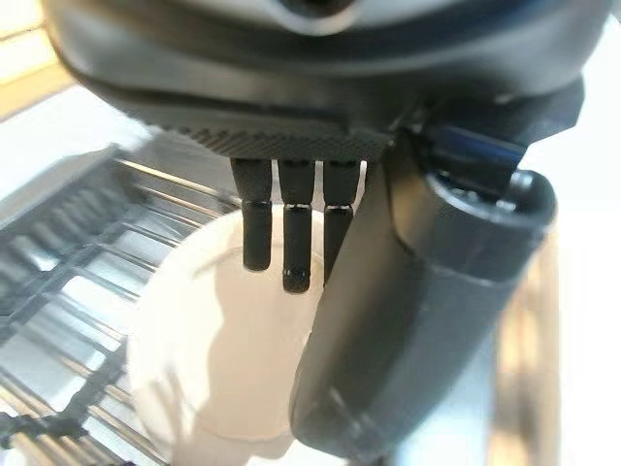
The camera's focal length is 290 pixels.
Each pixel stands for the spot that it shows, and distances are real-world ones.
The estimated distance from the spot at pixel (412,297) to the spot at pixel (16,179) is 38 cm.
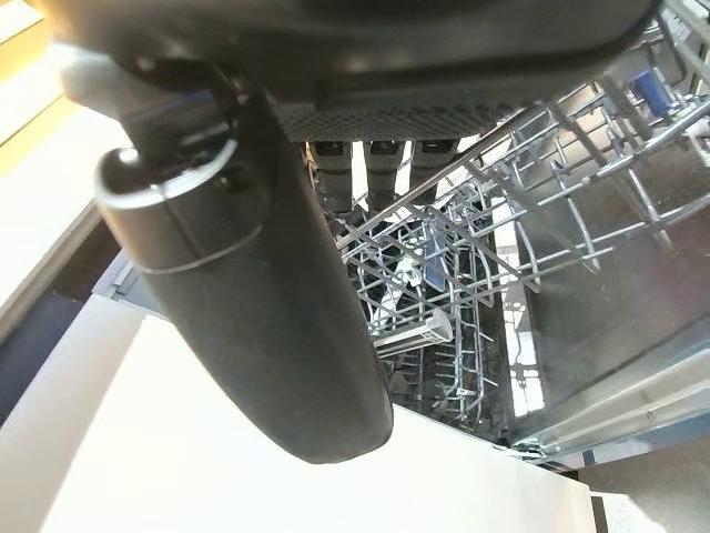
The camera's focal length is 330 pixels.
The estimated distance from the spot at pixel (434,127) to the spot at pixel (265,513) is 30 cm.
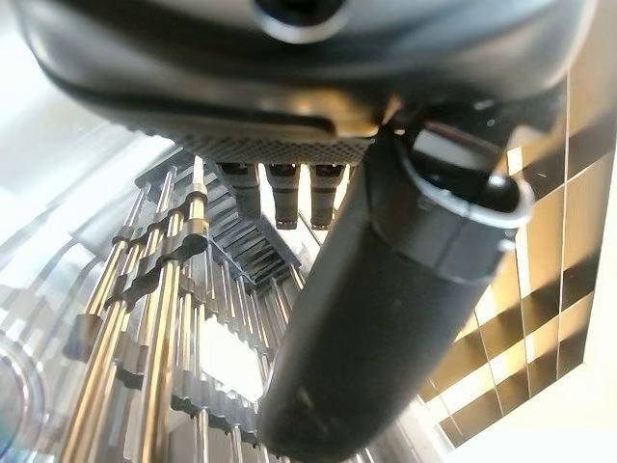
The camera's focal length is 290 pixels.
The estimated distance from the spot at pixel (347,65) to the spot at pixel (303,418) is 8 cm.
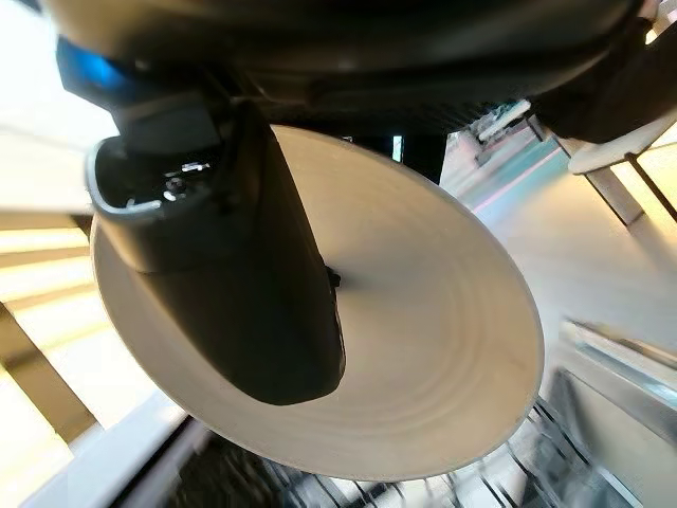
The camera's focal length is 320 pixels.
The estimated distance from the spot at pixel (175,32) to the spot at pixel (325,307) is 6 cm.
